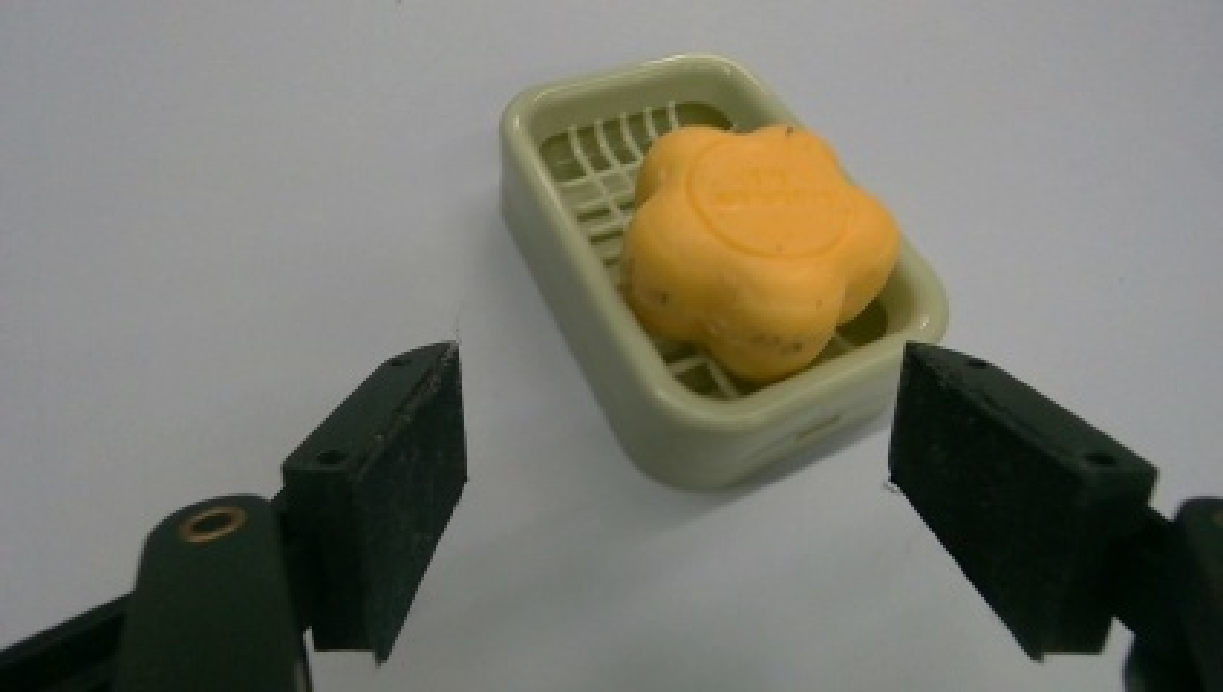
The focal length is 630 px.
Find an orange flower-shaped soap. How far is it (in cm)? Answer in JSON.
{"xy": [762, 243], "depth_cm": 13.2}
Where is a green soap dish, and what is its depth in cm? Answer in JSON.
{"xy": [702, 425], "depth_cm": 13.3}
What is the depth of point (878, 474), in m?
0.16
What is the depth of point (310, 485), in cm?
6.5
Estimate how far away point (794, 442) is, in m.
0.15
